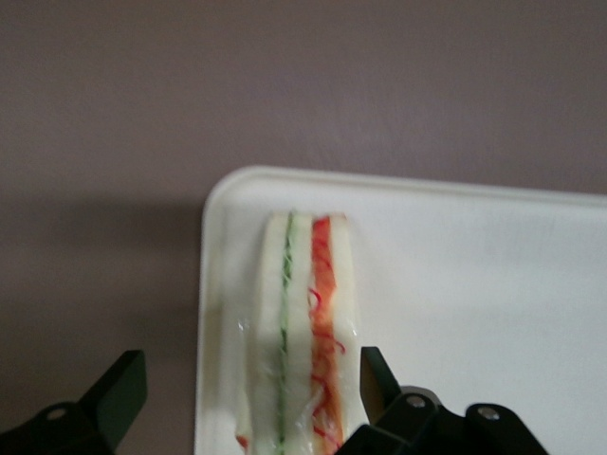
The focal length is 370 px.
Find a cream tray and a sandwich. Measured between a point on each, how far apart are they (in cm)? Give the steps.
Cream tray: pixel (473, 284), depth ≈ 25.4 cm
Sandwich: pixel (302, 314), depth ≈ 18.1 cm
Gap across the image ≈ 11.8 cm
Depth gap = 25.4 - 18.1 = 7.3 cm
Straight-line distance = √(gap across the image² + depth gap²) = √(11.8² + 7.3²) = 13.9 cm
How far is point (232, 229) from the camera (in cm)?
23.5
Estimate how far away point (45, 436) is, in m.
0.09
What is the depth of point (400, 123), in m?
0.24
